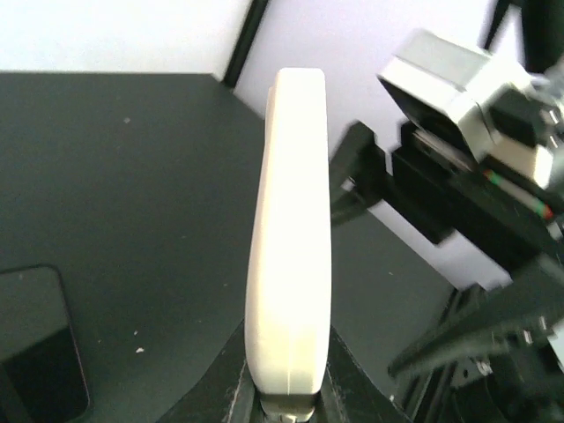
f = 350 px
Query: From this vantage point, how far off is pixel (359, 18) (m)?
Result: 0.658 meters.
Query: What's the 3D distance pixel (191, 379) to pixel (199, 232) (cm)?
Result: Approximately 19.0 centimeters.
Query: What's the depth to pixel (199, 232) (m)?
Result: Around 0.459 meters.
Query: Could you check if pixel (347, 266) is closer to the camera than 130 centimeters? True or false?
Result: true
